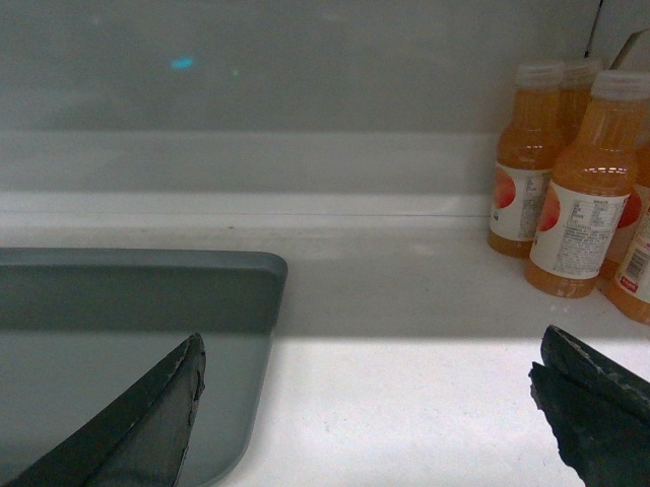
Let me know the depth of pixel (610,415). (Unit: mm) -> 76 mm
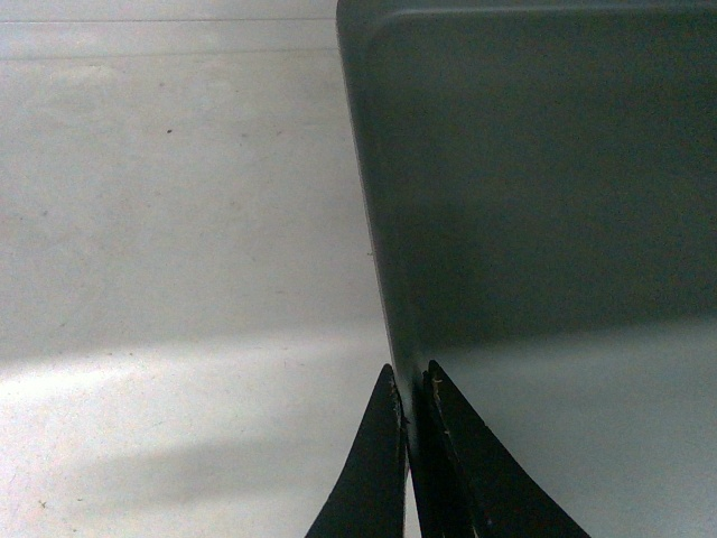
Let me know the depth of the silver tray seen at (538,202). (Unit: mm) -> 127 mm
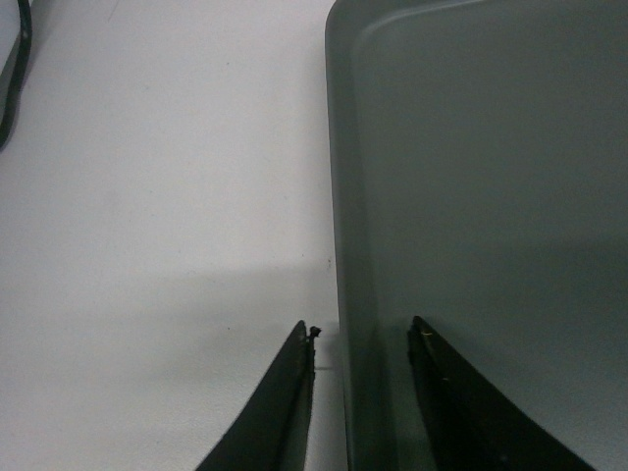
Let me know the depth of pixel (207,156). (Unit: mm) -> 158 mm
